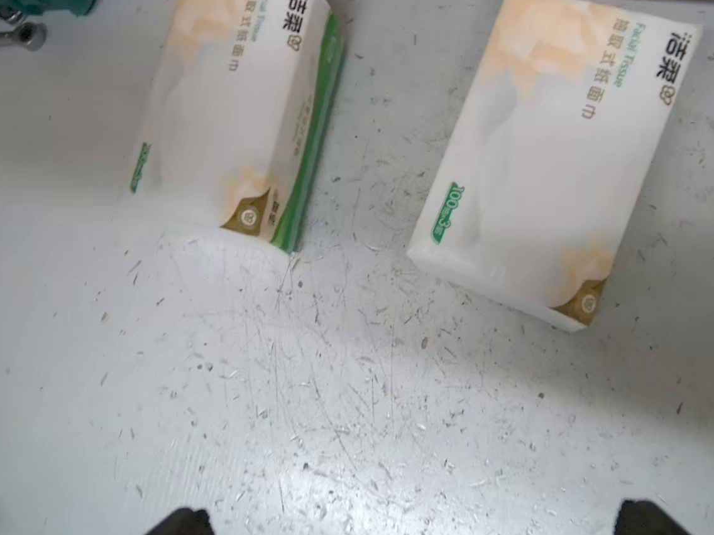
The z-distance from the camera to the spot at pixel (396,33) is 287 mm.
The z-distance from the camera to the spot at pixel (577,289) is 174 mm.
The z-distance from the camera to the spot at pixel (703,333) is 201 mm.
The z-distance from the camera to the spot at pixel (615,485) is 200 mm.
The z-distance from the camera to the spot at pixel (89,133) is 348 mm.
